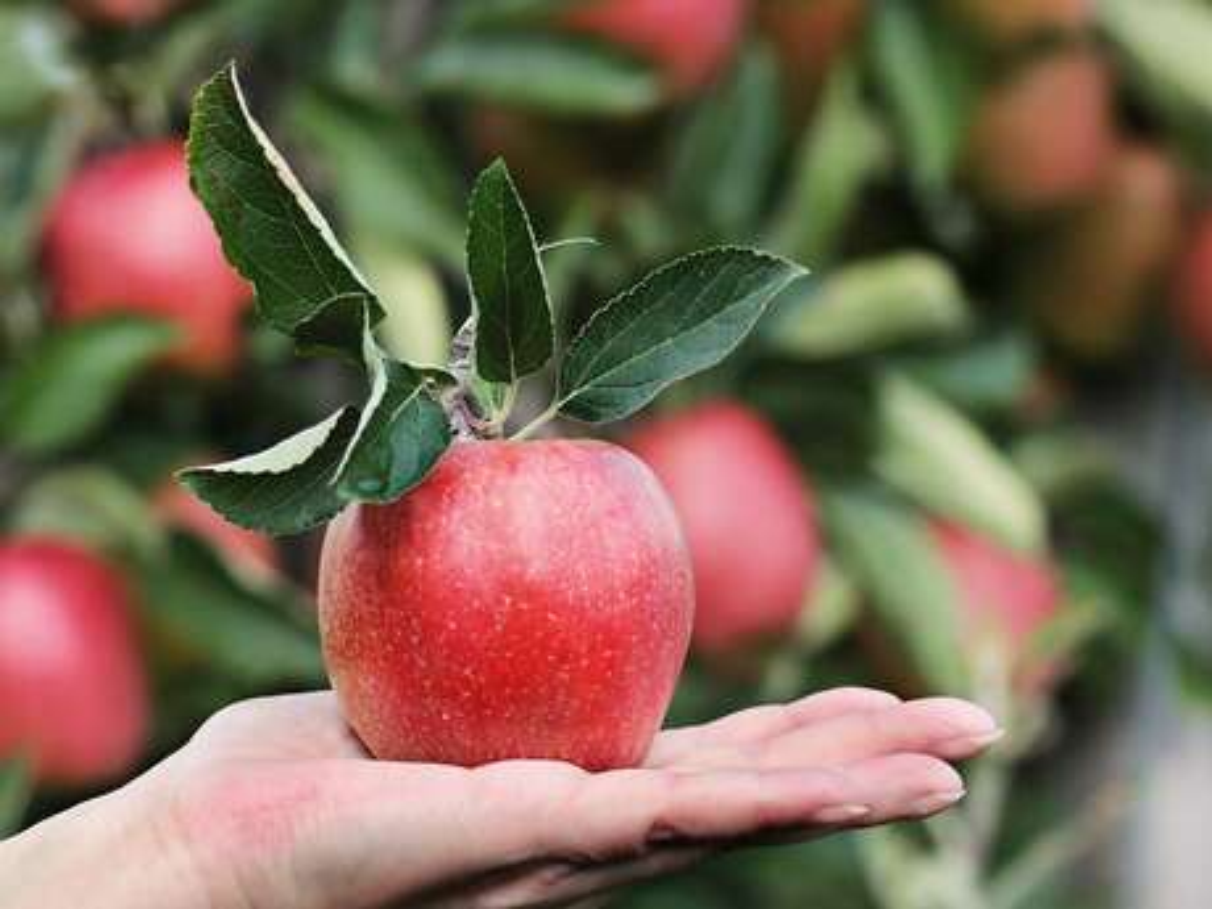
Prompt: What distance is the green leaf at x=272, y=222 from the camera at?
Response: 92.7 centimetres or so.

